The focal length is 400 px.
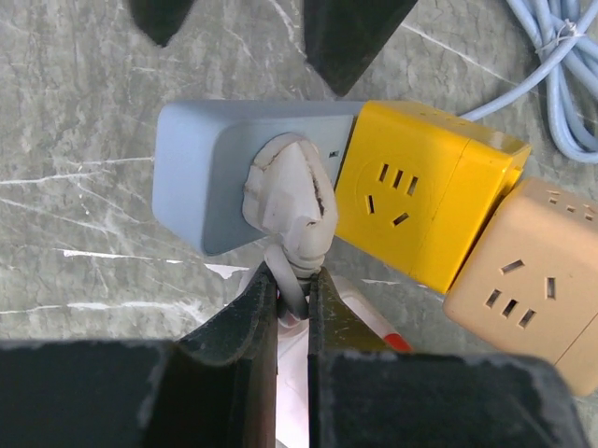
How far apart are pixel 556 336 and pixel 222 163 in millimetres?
122

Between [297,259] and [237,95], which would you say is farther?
[237,95]

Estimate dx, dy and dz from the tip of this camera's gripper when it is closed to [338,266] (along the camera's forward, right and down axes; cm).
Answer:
(14.0, 2.8, 1.2)

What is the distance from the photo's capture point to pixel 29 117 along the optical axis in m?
0.31

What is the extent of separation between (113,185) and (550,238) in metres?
0.28

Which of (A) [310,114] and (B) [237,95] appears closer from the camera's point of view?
(A) [310,114]

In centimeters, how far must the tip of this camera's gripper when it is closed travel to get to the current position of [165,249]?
18.3

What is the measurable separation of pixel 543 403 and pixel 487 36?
30.1 cm

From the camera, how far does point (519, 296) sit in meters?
0.14

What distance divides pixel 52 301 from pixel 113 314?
49mm

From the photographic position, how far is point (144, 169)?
30.2 cm

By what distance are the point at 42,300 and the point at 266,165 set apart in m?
0.28

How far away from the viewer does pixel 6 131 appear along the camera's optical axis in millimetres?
311

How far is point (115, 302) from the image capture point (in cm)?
30.9

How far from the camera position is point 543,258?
0.13 m

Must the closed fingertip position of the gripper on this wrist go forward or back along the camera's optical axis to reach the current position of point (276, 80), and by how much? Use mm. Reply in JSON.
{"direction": "forward", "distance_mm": 139}

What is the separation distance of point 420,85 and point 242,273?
0.604ft

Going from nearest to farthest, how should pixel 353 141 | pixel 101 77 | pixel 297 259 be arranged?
pixel 297 259 < pixel 353 141 < pixel 101 77

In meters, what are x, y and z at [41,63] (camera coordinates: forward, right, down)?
(0.306, -0.191, -0.120)

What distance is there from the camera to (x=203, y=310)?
30.2 centimetres

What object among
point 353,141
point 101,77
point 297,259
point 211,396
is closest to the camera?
point 211,396

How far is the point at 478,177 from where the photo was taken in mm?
133

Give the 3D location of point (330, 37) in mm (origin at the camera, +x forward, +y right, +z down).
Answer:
(73, 6, -34)

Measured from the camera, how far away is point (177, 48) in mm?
294

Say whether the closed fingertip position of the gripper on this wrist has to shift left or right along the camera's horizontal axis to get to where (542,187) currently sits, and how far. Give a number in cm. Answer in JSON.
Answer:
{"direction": "right", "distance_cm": 8.8}

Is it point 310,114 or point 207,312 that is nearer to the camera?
point 310,114

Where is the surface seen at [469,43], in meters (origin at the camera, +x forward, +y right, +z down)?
(0.273, 0.118, -0.125)
